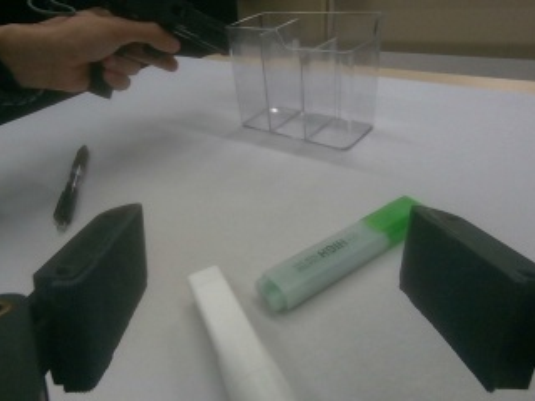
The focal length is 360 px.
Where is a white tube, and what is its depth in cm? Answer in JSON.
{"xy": [254, 380], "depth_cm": 14.4}
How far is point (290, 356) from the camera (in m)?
0.176
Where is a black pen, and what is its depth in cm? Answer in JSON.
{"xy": [67, 199], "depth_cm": 30.9}
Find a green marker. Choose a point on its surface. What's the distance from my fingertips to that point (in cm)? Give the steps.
Where the fingertips would meet: pixel (268, 221), depth ~ 11.2 cm
Green marker: pixel (293, 279), depth ~ 19.5 cm
Forward = object depth - fingertip depth = 19.5 - 11.2 = 8.3 cm
Right of the fingertips ~ 2.0 cm
Down from the fingertips ~ 3.6 cm
Straight-line distance = sqrt(forward**2 + right**2 + down**2) = sqrt(8.3**2 + 2.0**2 + 3.6**2) = 9.3 cm
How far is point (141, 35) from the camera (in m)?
0.323
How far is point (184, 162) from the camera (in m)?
0.347
